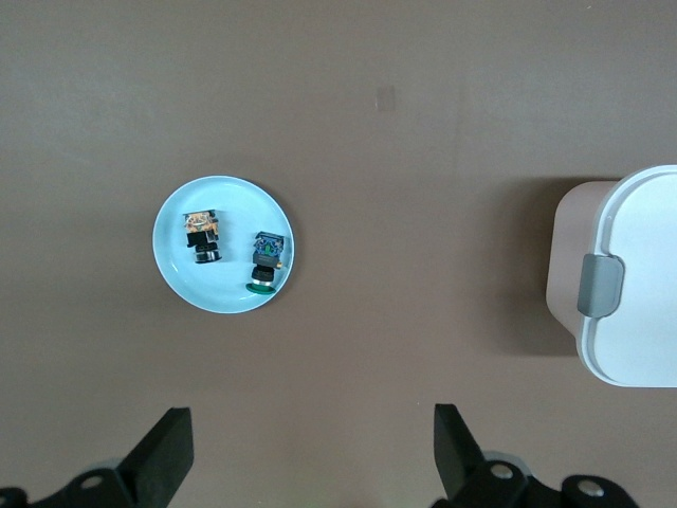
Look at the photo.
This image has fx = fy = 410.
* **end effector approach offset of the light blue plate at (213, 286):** 39.9 cm
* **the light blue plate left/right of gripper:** left
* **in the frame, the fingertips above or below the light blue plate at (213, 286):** below
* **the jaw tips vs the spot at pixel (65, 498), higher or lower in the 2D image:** higher
